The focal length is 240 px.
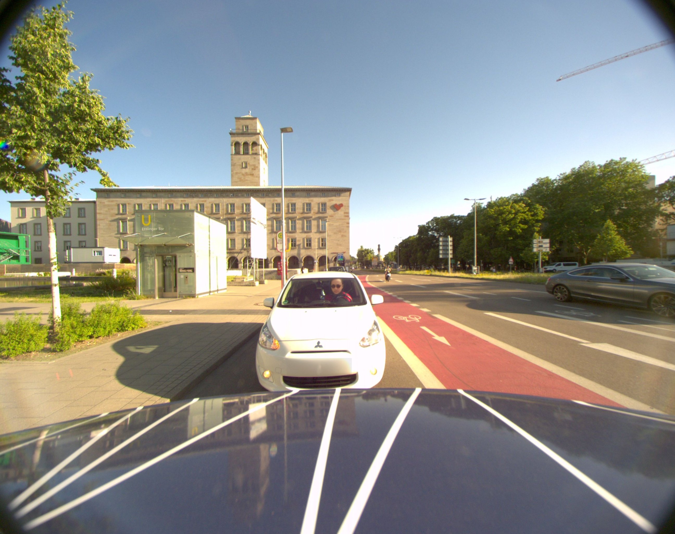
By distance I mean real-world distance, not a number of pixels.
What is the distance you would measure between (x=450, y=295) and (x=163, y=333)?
12.1 m

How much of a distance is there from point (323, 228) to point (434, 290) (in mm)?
43716

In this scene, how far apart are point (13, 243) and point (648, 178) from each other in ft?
475

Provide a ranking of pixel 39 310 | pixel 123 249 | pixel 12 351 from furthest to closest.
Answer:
pixel 123 249
pixel 39 310
pixel 12 351

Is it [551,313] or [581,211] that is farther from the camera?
[581,211]

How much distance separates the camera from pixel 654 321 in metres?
6.18

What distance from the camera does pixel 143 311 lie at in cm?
866

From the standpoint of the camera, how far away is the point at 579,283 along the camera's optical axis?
8120 millimetres

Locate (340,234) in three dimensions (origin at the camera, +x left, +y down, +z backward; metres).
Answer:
(-0.36, -8.39, -56.03)

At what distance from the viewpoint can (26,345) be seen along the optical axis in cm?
405

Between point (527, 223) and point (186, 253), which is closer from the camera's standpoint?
point (186, 253)

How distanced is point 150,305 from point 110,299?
3.37 meters

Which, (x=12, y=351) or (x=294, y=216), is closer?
(x=12, y=351)

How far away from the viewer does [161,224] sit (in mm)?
11228

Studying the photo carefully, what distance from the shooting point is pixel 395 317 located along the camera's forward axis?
25.2ft

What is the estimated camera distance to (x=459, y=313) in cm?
809

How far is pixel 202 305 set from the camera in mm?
9946

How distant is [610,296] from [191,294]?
15825mm

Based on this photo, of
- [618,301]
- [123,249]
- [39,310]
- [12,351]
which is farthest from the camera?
[123,249]

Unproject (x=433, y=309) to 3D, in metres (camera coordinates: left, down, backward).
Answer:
(-3.51, 1.48, -8.78)

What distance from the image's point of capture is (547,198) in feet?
202

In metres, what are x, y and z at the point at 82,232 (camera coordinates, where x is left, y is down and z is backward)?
(63.36, -9.07, -58.57)

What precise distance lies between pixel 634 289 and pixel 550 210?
62953mm
